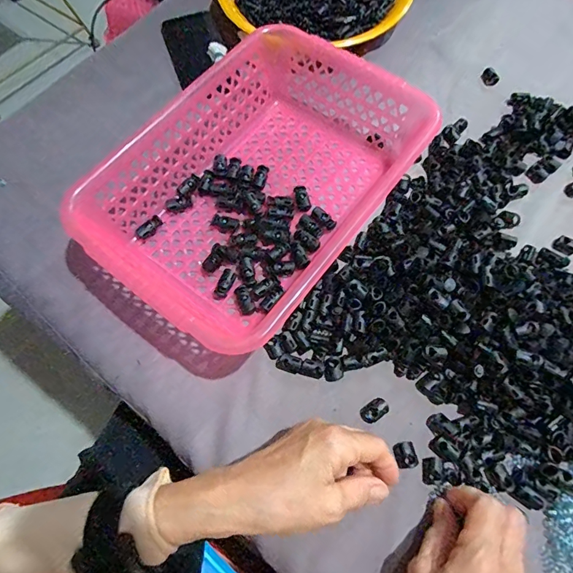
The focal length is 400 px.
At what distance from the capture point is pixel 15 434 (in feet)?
3.300

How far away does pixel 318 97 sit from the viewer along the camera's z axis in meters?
0.442

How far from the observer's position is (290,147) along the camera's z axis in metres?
0.450

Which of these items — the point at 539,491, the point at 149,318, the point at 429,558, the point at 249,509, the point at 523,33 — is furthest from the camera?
the point at 523,33

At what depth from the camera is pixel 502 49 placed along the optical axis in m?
0.506

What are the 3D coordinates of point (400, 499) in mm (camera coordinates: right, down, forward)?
(90, 167, 314)

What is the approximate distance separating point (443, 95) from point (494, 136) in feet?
0.259

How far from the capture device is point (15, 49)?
115.7 centimetres

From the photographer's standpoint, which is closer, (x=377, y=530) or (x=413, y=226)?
(x=377, y=530)

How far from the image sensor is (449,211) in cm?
39.0

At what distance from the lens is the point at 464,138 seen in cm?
44.2

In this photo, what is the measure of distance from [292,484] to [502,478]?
18.0 centimetres

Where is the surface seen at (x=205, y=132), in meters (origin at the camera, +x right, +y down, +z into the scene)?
(-0.085, -0.161, 0.420)

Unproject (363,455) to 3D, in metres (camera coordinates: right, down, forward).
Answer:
(0.052, 0.115, 0.272)

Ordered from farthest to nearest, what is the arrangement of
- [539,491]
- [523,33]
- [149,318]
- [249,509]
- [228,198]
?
[523,33] → [228,198] → [149,318] → [539,491] → [249,509]

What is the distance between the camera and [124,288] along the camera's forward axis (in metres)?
0.385

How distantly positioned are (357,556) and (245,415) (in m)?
0.135

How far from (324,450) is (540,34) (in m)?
0.583

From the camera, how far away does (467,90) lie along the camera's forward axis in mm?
475

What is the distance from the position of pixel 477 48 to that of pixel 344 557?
0.581m

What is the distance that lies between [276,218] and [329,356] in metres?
0.147

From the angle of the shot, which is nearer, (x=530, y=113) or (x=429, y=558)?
(x=429, y=558)

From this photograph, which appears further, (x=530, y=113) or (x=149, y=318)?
(x=530, y=113)
